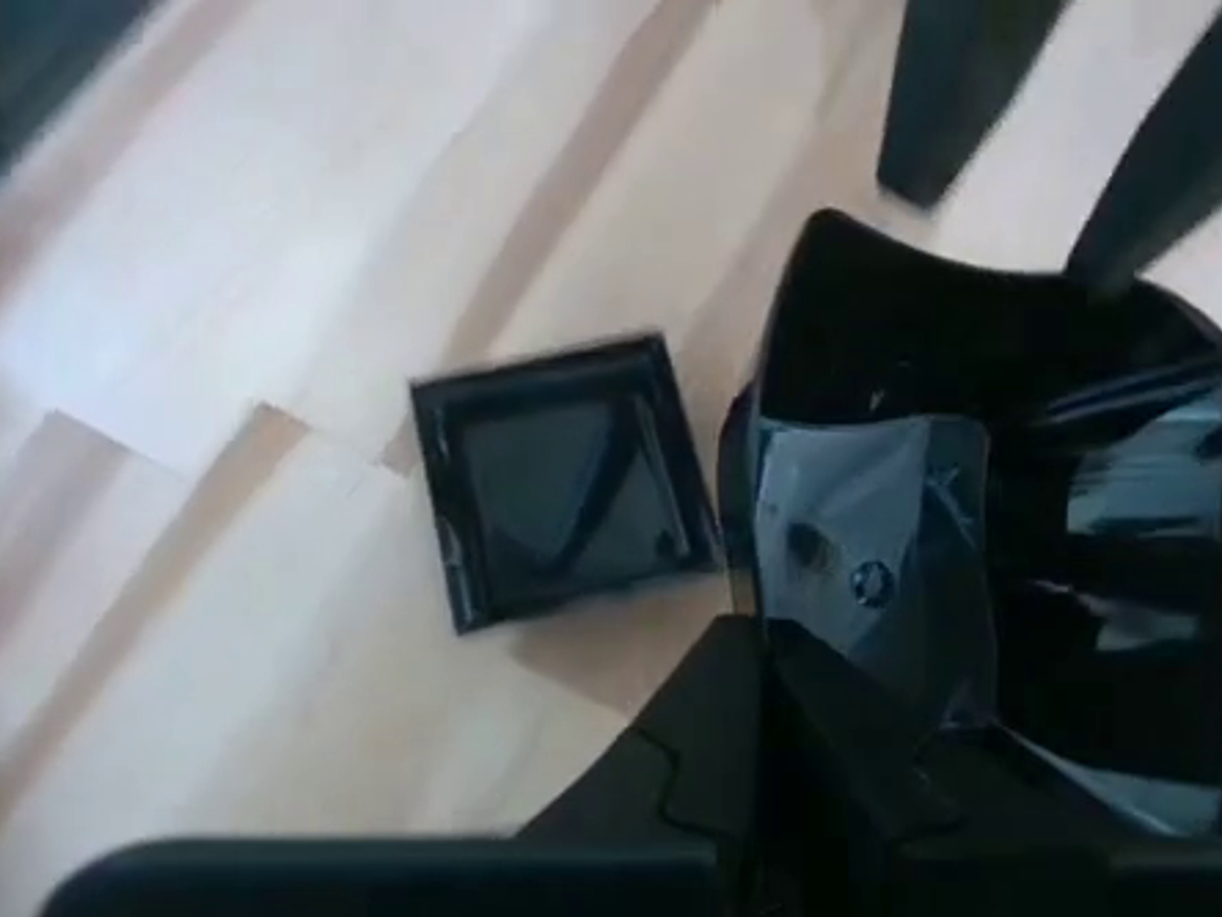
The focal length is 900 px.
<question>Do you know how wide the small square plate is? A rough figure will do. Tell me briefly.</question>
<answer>The real width of the small square plate is roughly 6 cm.</answer>
